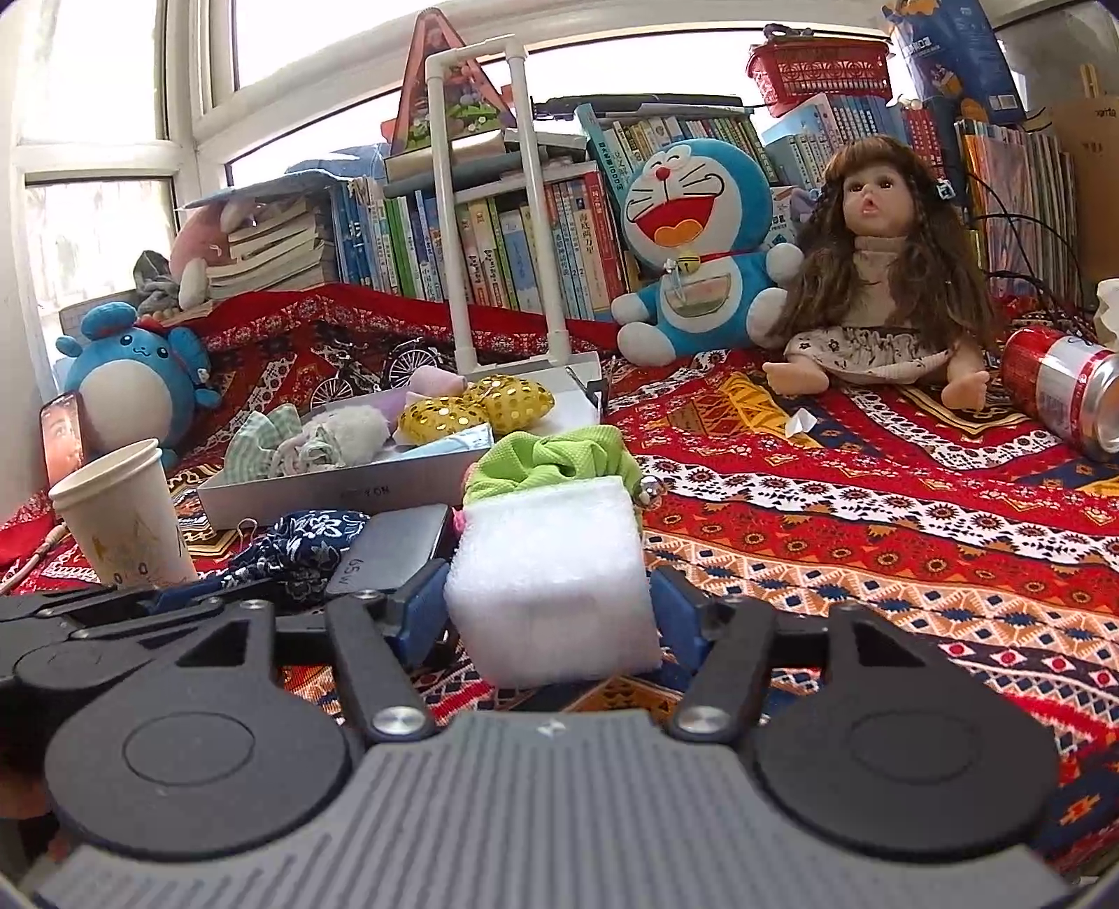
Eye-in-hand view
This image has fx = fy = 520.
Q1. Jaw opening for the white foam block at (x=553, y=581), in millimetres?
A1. 51 mm.

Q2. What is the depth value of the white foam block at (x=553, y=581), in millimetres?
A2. 126 mm.

